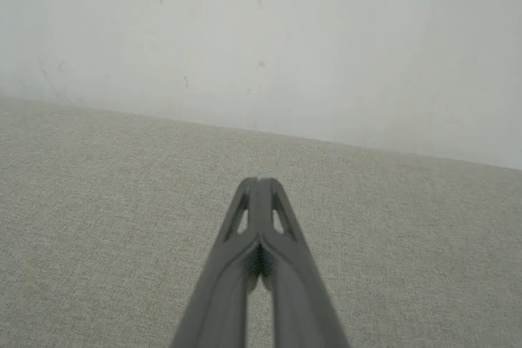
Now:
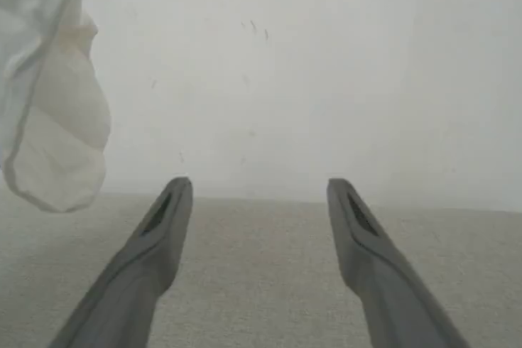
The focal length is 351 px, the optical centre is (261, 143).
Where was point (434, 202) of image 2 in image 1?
[431, 150]
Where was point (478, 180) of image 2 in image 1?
[478, 133]
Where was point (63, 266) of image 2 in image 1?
[72, 179]
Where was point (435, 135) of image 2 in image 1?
[446, 84]
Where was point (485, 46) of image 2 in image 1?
out of view
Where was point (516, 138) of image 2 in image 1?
out of view
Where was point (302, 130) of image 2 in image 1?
[312, 65]
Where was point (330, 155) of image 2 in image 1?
[337, 93]
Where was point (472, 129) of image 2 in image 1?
[484, 82]
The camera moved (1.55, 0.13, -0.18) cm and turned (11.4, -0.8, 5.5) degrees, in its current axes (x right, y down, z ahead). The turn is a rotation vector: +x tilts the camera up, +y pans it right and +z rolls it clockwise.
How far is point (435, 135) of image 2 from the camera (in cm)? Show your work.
Match in image 1: (446, 84)
Lens distortion: small
With the camera's turn undone = (446, 84) rotated by (-11.4, 0.8, -5.5) degrees = (446, 137)
Shift in x = 446 - 435 = 11 px
Pixels from centre = 446 - 261 = 185 px
Depth = (focal length * move right - pixels from centre * move ahead) / shift = (351 * 1.55 - 185 * (-0.18)) / 11 = (544.05 - (-33.3)) / 11 = 577.35 / 11 = 52.5 cm
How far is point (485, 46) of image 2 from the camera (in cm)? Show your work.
Match in image 1: out of view, so can't triangulate
Depth ≈ 45.4 cm
